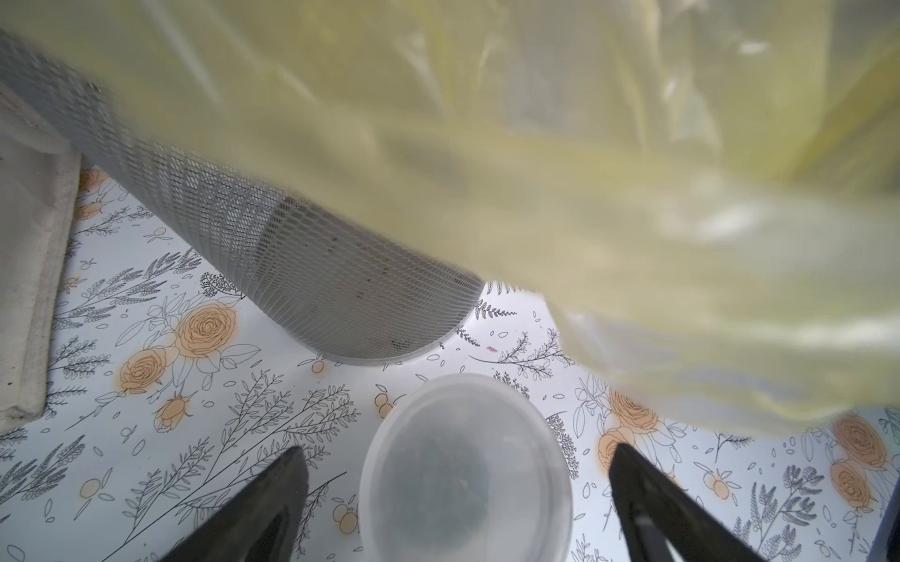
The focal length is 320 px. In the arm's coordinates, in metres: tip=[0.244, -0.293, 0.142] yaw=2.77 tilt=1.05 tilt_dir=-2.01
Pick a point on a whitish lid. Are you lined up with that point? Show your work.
Whitish lid: pixel (465, 468)
Spot straight below the gripper: (452, 460)
Gap right in the image: about 0.005 m
Gap up in the image: about -0.001 m
Image right, in the arm's axes = (cos(yaw), sin(yaw)) = (cos(2.77), sin(2.77)) = (-0.932, 0.363)
Image up, in the arm's axes = (-sin(yaw), cos(yaw)) = (-0.363, -0.932)
Move = gap right * image right + gap up * image up = 0.005 * (-0.932, 0.363) + (-0.001) * (-0.363, -0.932) = (-0.004, 0.003) m
New position = tip + move = (0.244, -0.293) + (-0.004, 0.003) = (0.240, -0.290) m
Distance to move = sqrt((-0.004)^2 + 0.003^2) = 0.005 m
Lined up (within 0.02 m)? 0.005 < 0.02, so yes
